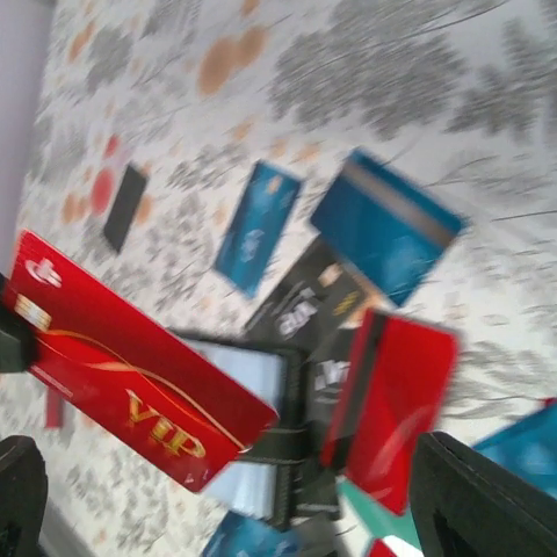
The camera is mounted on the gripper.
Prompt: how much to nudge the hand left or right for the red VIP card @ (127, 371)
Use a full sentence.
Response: To line the gripper up with the red VIP card @ (127, 371), it needs to move 3.1 centimeters left.

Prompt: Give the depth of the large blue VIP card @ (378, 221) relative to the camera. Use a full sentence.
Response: Measured from the camera, the large blue VIP card @ (378, 221) is 26.7 centimeters away.

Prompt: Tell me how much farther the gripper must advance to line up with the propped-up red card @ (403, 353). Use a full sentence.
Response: The along-axis distance from the fingertips to the propped-up red card @ (403, 353) works out to 13.5 centimeters.

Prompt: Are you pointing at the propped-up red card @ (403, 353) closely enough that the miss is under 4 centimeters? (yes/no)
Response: no

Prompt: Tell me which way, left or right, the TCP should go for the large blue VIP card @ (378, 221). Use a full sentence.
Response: To grasp the large blue VIP card @ (378, 221), the jaws have to slide right.

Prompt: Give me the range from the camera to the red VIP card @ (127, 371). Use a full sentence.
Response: The red VIP card @ (127, 371) is at a depth of 14.2 centimeters.

